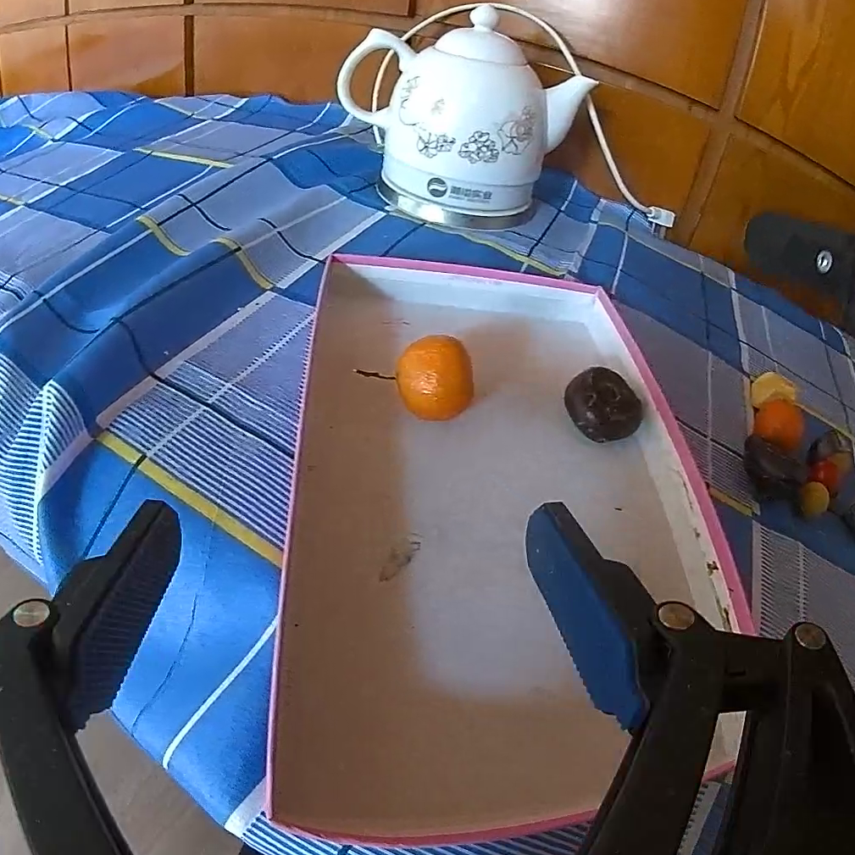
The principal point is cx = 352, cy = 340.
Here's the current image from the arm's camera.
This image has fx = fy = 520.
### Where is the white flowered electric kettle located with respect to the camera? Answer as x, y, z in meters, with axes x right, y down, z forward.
0.098, -0.193, 0.388

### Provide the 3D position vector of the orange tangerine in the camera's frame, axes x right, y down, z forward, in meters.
0.039, 0.007, 0.240

